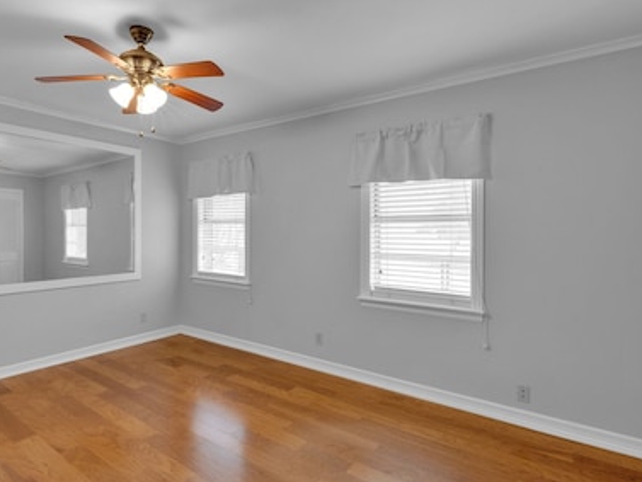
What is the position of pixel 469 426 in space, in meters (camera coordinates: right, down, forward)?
(1.00, 1.30, 3.12)

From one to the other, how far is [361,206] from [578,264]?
1.63 meters

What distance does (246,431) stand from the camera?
2.81 m

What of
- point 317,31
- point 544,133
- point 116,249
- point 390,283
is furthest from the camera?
point 116,249

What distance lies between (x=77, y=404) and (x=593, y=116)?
13.9 ft

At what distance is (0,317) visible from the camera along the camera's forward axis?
341 centimetres

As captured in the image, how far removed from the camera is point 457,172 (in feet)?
10.8

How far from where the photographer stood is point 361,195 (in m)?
3.80

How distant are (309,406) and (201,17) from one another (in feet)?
9.29

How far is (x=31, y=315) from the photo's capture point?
363cm

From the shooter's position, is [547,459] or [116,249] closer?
[547,459]

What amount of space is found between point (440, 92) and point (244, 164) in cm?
214

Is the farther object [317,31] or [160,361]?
[160,361]

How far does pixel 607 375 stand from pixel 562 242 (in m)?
0.87

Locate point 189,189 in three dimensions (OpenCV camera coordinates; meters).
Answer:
(-1.69, -0.65, 4.94)

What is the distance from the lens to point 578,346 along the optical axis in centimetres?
300

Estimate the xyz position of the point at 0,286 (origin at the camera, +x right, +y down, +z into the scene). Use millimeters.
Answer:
(-2959, 423, 3391)

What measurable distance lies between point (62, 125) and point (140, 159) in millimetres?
954

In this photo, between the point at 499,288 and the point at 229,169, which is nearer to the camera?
the point at 499,288

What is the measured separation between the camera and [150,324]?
15.8ft

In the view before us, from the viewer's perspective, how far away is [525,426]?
316 cm

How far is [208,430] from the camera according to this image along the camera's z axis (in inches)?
110

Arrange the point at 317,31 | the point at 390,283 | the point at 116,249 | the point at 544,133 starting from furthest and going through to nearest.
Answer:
the point at 116,249, the point at 390,283, the point at 544,133, the point at 317,31
